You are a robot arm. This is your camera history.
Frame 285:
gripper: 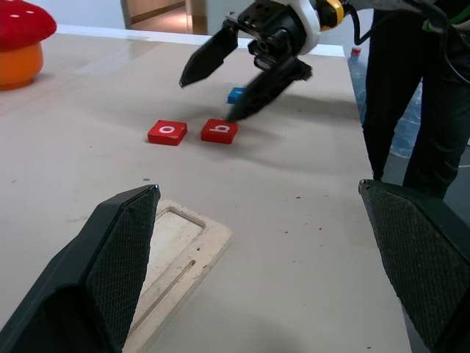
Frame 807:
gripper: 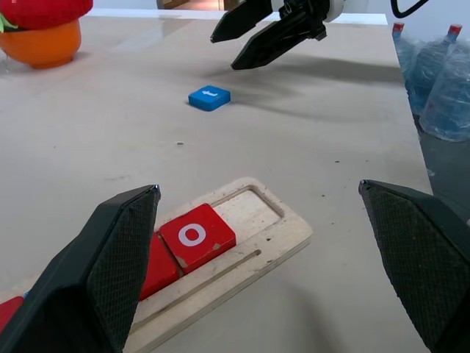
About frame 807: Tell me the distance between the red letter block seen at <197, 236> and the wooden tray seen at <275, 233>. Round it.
4cm or so.
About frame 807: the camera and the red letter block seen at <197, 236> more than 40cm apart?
no
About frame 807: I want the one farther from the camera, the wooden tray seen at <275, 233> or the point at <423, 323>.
That's the wooden tray seen at <275, 233>.
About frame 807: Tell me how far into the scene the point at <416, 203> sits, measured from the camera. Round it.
7cm, roughly.
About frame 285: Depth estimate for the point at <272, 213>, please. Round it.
Roughly 21cm.
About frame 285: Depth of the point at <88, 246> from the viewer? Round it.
The camera is 6cm from the point at <88, 246>.
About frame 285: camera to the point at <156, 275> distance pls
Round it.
It's about 16cm away.
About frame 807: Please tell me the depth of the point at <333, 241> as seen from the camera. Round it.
Roughly 16cm.
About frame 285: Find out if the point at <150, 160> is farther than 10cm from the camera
yes
